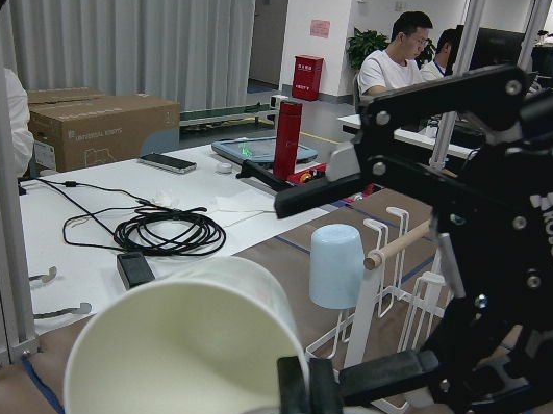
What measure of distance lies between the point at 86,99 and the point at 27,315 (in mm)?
2996

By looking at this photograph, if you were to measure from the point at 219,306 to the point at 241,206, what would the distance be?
3.239ft

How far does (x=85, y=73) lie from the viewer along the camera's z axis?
3.654 meters

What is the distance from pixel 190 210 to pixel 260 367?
0.915 meters

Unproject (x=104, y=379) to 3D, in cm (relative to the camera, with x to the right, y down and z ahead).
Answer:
(-6.3, 6.4, 17.7)

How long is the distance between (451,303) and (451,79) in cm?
8.9

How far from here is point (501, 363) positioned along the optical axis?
21.4 centimetres

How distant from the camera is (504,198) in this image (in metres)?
0.185

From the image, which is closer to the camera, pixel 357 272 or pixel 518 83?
pixel 518 83

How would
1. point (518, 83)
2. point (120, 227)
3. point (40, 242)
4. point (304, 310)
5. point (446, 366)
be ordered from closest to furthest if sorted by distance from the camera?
point (518, 83)
point (446, 366)
point (304, 310)
point (40, 242)
point (120, 227)

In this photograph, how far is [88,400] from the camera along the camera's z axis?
0.549 feet

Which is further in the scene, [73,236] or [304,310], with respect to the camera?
[73,236]

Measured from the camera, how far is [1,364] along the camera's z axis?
1.687 ft

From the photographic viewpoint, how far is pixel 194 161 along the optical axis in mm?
1473

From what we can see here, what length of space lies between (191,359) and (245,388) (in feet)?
0.091

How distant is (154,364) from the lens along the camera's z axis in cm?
20.1

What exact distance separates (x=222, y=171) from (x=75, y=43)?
2708mm

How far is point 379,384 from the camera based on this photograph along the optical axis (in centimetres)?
20.7

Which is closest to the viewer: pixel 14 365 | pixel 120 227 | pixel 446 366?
pixel 446 366

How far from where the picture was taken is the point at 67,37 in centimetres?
346.6

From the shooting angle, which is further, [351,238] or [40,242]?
[40,242]

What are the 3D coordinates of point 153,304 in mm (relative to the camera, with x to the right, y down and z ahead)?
(-52, 41, 203)

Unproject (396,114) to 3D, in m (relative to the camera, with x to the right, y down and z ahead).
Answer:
(0.045, -0.034, 0.181)
